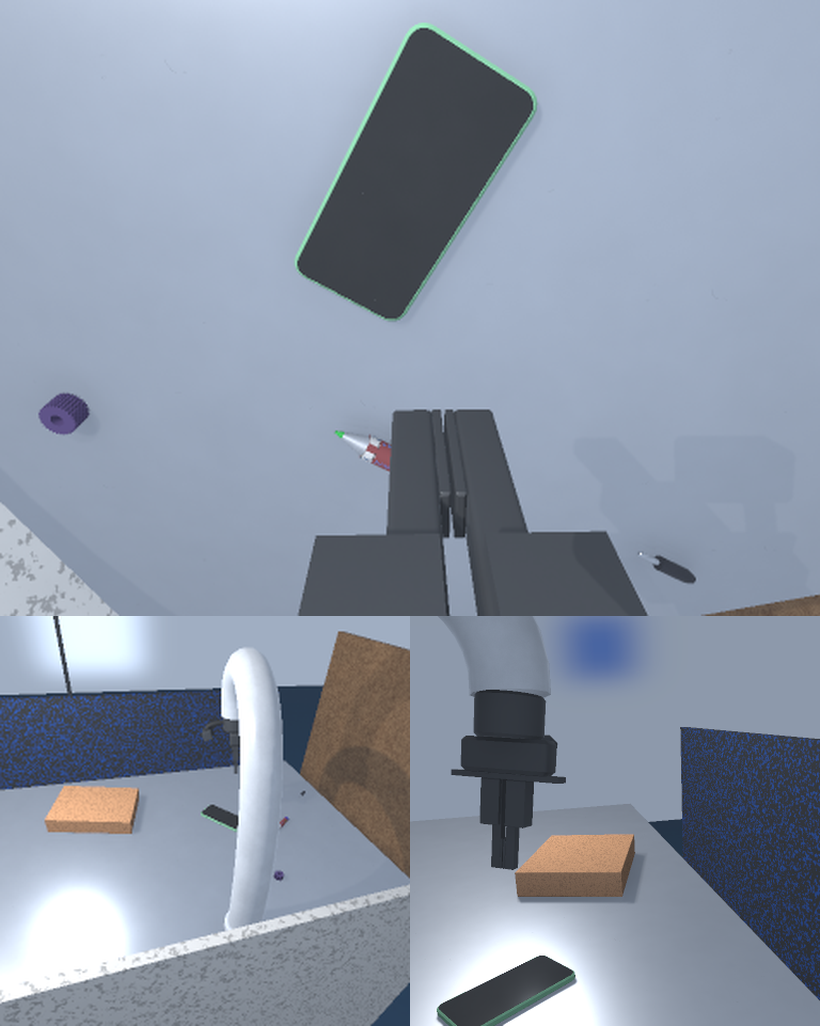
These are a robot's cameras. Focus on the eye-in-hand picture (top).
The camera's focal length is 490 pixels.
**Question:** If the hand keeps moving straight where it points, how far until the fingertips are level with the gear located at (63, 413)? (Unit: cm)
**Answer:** approx. 18.5 cm

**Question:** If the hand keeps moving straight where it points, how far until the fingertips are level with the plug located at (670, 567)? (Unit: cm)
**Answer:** approx. 16.9 cm

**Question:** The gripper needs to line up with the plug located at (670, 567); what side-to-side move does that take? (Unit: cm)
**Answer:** 18.3 cm right

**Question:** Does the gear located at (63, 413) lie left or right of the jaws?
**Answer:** left

